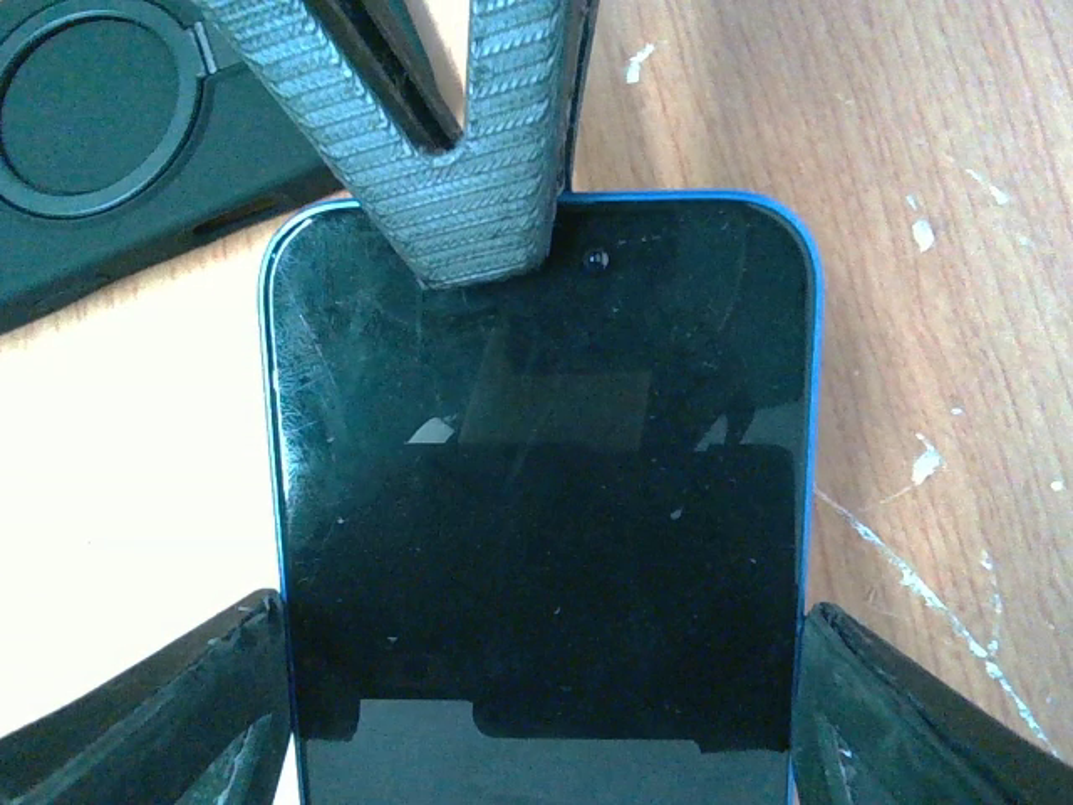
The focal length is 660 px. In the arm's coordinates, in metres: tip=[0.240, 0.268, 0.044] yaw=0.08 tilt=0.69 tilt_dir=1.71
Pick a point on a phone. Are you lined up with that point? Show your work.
Phone: pixel (545, 470)
Where the gripper would land, going straight down: (546, 622)
Offset right in the image ≈ 0.002 m
Offset up in the image ≈ 0.021 m
Image right, in the arm's axes = (cos(yaw), sin(yaw)) = (cos(0.08), sin(0.08)) = (0.997, 0.080)
Image up, in the arm's axes = (-sin(yaw), cos(yaw)) = (-0.080, 0.997)
Move = offset right * image right + offset up * image up = 0.002 * (0.997, 0.080) + 0.021 * (-0.080, 0.997) = (0.000, 0.021) m
Target = tip + move = (0.240, 0.268) + (0.000, 0.021) = (0.240, 0.289) m
Length of the move = sqrt(0.000^2 + 0.021^2) = 0.021 m
Lined up (within 0.02 m)? 0.021 >= 0.02, so no
